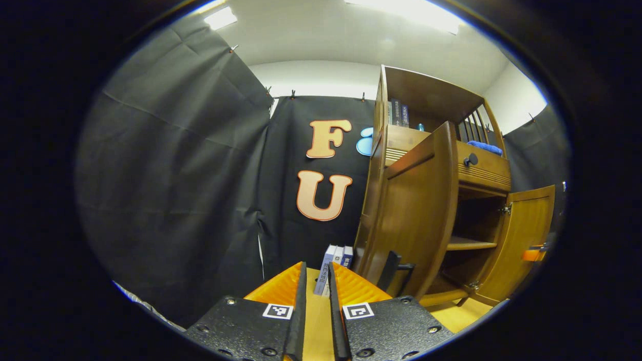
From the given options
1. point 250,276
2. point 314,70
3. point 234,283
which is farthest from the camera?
point 314,70

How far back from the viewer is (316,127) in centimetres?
106.4

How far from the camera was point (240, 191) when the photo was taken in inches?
32.99

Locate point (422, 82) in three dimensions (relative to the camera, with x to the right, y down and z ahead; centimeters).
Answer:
(50.6, -54.9, 55.7)

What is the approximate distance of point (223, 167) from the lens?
697mm

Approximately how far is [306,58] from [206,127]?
7.214 feet

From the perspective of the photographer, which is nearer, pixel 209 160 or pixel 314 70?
pixel 209 160

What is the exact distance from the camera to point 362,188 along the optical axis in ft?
3.137

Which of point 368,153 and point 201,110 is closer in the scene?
point 201,110

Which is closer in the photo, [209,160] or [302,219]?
[209,160]

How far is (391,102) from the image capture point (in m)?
0.654

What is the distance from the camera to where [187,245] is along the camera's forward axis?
459 mm

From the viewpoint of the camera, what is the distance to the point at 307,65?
1.632 meters

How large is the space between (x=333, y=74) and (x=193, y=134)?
1.603 m

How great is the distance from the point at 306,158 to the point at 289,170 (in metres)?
0.137

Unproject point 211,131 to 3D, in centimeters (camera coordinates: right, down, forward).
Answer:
(-48.4, -24.8, 58.2)

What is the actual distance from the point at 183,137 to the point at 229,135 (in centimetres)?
29.0

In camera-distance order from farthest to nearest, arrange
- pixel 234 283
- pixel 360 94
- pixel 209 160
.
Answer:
pixel 360 94
pixel 234 283
pixel 209 160

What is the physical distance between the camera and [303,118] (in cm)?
109.9

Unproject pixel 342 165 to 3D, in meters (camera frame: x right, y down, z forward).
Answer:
(0.133, -0.103, 0.992)

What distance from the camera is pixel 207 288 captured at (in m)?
0.502

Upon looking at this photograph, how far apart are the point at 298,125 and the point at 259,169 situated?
441 mm

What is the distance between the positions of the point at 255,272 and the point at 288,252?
291 mm
